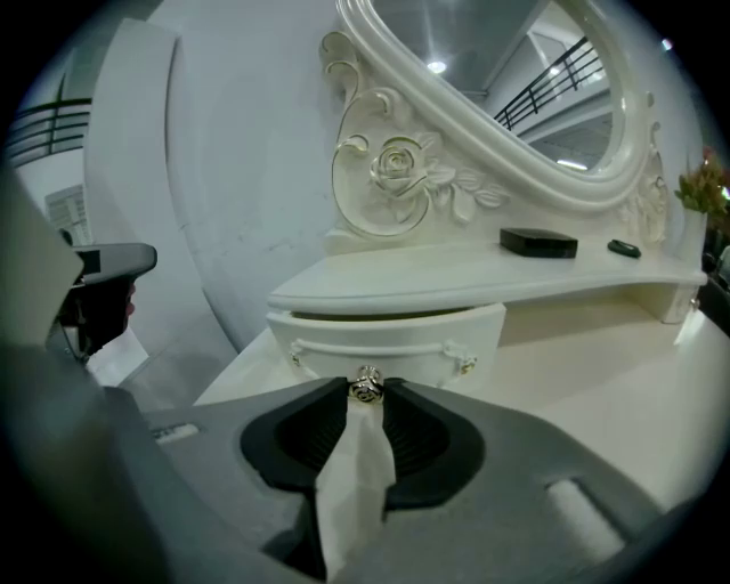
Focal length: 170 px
Please determine how far apart the spot at (318, 159) and the spot at (386, 289) are. (Unit: cm) Return JSON.
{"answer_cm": 24.2}
I'd like the distance from the camera to the spot at (224, 347). (Unit: cm) Return JSON.
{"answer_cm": 47.6}
How do the spot at (386, 289) and the spot at (419, 154) compare, which is closer to the camera? Return JSON.
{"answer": "spot at (386, 289)"}
How far back from the lens is the spot at (318, 159), in cm? Return JSON.
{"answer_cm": 21.9}
Depth estimate for the spot at (464, 189), please. (Unit: cm) Return JSON.
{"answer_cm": 17.0}
How far into the scene is the spot at (216, 201), counting from the camera, in cm? Return JSON.
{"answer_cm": 28.7}
